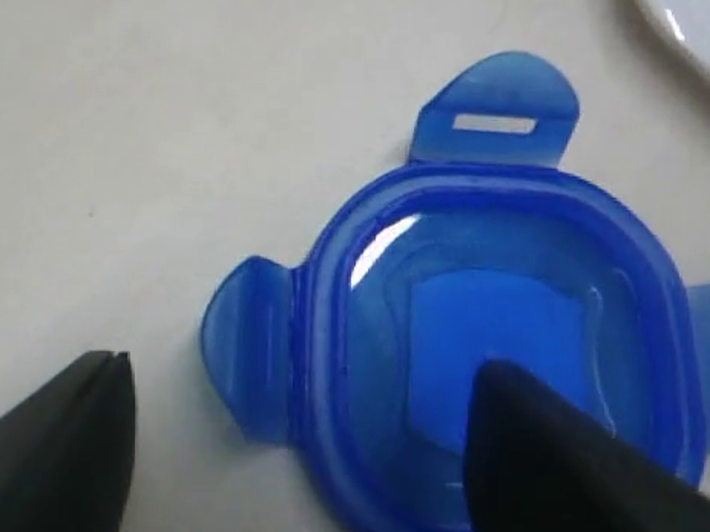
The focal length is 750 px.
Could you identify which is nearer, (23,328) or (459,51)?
(23,328)

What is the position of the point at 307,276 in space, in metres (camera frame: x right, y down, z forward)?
(-0.010, 0.002, 0.154)

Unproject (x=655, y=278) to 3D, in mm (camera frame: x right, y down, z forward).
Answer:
(64, 3, 167)

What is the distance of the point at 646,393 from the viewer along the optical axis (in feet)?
0.543

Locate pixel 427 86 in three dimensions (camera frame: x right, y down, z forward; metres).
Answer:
(0.017, -0.043, 0.181)

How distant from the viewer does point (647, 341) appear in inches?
6.59

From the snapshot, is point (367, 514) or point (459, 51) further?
point (459, 51)

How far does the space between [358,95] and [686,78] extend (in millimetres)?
84

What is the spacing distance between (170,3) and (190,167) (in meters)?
0.042

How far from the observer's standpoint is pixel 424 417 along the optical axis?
156 millimetres

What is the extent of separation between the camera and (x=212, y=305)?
0.137 m

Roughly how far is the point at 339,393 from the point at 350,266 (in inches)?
1.04

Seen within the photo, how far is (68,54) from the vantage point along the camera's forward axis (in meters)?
0.166

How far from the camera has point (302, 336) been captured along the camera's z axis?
15.0 centimetres

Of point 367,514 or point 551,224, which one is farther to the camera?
point 551,224

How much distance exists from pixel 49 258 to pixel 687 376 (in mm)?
135

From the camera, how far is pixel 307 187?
0.550ft

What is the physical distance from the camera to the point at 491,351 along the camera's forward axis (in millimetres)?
163

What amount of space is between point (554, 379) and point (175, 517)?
3.24 inches

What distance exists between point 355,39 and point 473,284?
66 mm

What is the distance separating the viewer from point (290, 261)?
16.2cm
